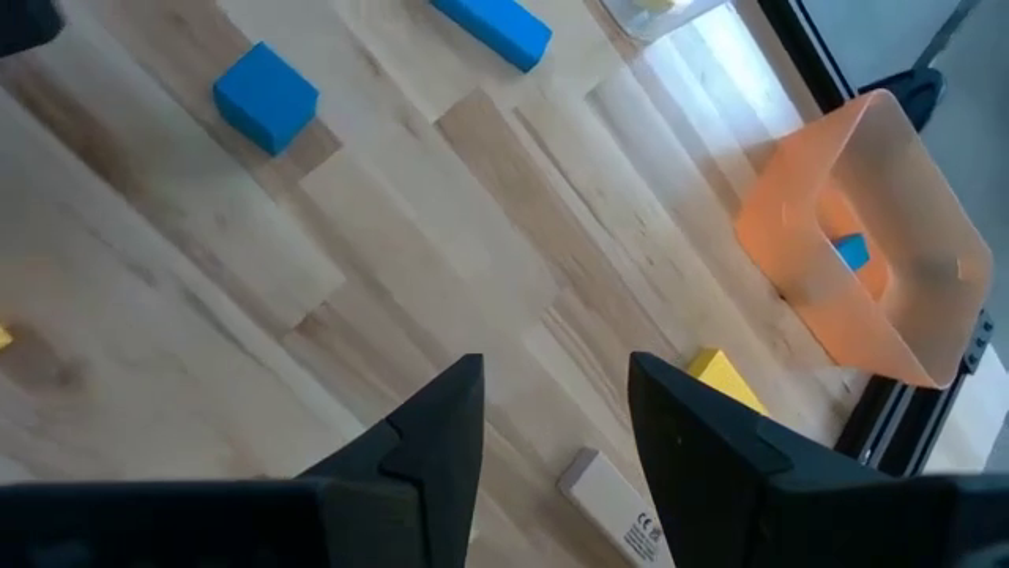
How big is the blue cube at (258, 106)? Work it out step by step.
True size ~ 3.7 cm
Edges: (238, 129), (292, 68)
Size in pixels = sqrt((292 - 238)**2 + (129 - 68)**2) = 81 px
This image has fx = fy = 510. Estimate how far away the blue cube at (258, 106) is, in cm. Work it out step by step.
Distance = focal length * true size / size in pixels = 510 * 3.7 / 81 = 23.3 cm
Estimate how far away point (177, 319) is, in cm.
22.2
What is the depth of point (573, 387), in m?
0.304
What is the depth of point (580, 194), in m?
0.314
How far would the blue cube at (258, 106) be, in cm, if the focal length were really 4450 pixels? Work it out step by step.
Distance = focal length * true size / size in pixels = 4450 * 3.7 / 81 = 203.3 cm
